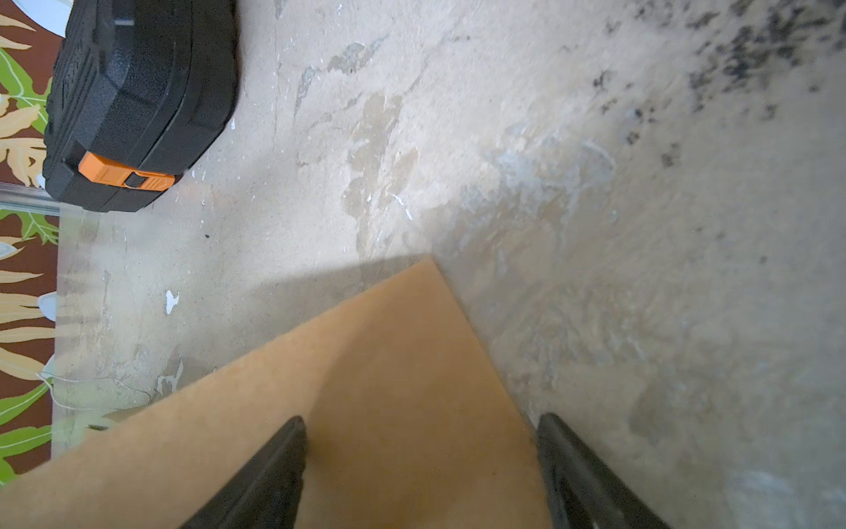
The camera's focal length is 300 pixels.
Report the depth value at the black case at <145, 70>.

about 0.176 m

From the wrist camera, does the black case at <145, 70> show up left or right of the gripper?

left

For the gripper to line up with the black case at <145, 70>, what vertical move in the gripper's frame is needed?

up by 0.105 m

